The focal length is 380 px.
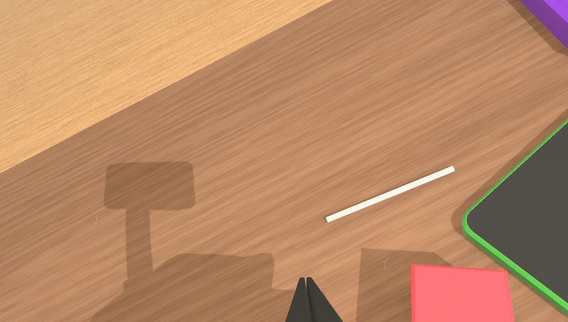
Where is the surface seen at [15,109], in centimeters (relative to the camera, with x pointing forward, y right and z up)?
(232.5, -163.1, 31.6)

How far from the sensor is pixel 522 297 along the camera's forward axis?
0.182 meters

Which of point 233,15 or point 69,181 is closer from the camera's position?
point 69,181

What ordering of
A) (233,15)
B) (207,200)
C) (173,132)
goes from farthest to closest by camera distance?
(233,15) > (173,132) > (207,200)

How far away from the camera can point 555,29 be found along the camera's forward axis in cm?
26.5

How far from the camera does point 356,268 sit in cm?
21.3

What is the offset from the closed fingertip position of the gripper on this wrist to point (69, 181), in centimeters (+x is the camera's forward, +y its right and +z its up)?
(16.1, -19.5, 3.6)

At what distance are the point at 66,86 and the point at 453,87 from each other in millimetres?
2516

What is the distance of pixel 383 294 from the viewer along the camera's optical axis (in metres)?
0.201

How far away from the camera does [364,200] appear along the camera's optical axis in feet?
0.776

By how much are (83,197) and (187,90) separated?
0.129 metres

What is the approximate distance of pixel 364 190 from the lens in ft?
0.788

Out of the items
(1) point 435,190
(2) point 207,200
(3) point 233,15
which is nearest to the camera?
(1) point 435,190

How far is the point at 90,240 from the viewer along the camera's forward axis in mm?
283

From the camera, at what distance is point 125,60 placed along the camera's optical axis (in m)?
2.279

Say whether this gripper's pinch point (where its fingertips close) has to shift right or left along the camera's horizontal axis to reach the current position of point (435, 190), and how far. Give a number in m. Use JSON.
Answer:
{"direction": "right", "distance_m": 0.080}

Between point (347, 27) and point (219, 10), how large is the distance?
2.160m

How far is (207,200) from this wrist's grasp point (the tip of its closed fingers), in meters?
0.125

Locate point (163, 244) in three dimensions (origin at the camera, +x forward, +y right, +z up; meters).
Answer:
(0.261, -0.082, -0.057)

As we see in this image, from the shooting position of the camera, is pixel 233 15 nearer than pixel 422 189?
No

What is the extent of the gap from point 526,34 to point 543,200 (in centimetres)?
14.4

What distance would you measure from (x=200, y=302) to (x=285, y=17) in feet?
6.615

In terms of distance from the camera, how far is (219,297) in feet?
0.744

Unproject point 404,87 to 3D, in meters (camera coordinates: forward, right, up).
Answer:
(0.281, 0.088, 0.054)

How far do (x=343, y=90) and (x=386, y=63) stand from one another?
1.59 inches
